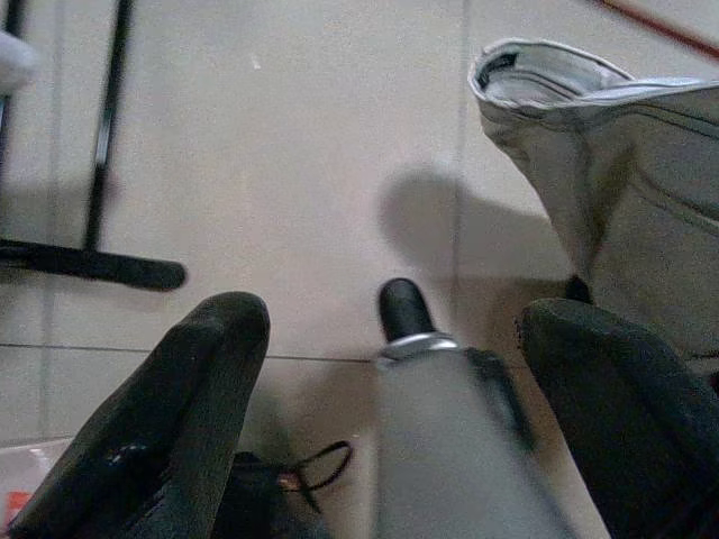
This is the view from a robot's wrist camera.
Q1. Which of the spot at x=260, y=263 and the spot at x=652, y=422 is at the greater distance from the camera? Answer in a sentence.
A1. When the spot at x=260, y=263 and the spot at x=652, y=422 are compared by camera distance, the farther is the spot at x=260, y=263.

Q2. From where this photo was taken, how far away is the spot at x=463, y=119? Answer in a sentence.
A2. The spot at x=463, y=119 lies at roughly 25.4 inches from the camera.

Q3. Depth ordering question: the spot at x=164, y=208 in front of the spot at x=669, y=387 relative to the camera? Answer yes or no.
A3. no

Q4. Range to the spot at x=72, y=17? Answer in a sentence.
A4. The distance between the camera and the spot at x=72, y=17 comes out to 24.8 inches.

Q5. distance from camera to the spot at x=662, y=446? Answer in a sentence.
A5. In this image, the depth of the spot at x=662, y=446 is roughly 2.4 inches.

